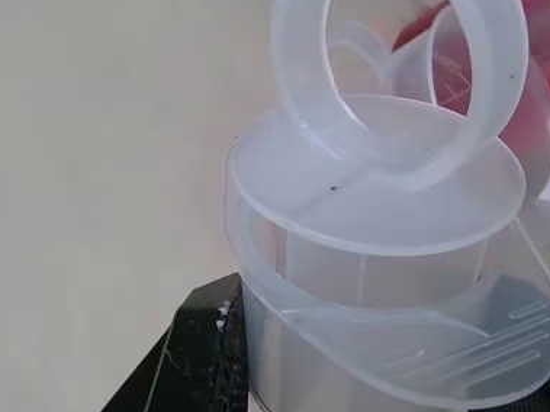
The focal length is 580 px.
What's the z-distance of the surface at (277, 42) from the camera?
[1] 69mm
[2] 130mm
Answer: 1
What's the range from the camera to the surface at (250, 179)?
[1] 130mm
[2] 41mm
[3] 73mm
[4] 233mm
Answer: 3
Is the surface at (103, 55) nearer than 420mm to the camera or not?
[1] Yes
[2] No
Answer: 1
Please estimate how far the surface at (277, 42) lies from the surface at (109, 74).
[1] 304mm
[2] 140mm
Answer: 2
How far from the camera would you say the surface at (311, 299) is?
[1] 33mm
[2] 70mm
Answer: 2
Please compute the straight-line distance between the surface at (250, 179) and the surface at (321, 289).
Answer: 17mm
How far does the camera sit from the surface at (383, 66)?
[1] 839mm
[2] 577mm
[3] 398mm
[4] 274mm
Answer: 4
